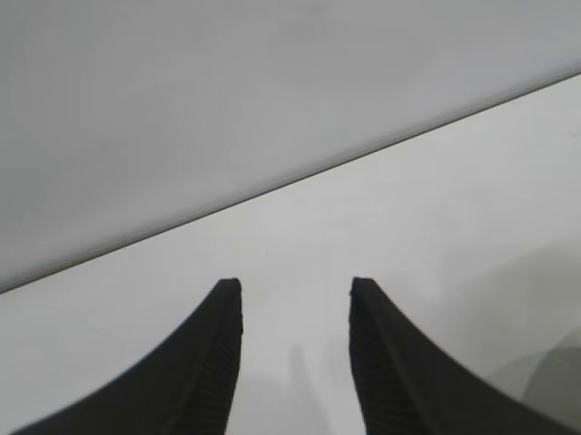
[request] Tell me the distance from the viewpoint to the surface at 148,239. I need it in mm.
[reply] 315
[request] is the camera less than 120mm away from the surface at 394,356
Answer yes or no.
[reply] Yes.
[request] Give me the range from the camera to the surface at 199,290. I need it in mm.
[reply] 297
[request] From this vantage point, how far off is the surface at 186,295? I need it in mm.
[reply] 295
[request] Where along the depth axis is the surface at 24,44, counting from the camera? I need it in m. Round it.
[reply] 0.19
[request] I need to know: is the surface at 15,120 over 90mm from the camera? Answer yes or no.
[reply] Yes.
